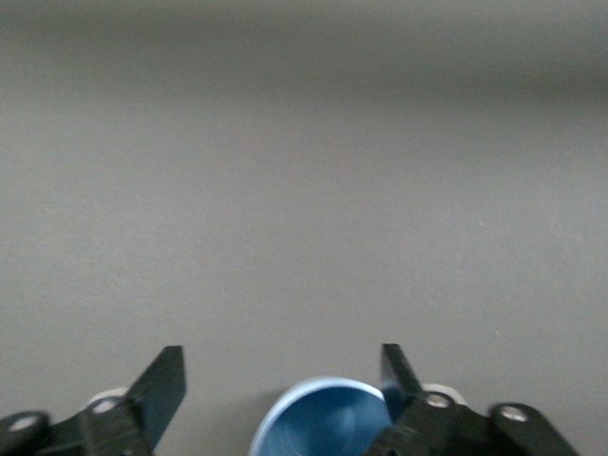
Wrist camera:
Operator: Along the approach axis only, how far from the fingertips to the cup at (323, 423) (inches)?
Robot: 3.3 in from the fingertips.
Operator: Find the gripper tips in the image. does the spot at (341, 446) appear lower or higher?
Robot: The spot at (341, 446) is lower in the image.
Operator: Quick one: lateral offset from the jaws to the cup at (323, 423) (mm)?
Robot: 22 mm right to line up with the cup at (323, 423).
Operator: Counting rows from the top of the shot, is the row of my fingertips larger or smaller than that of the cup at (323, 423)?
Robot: The row number is smaller for the fingertips.
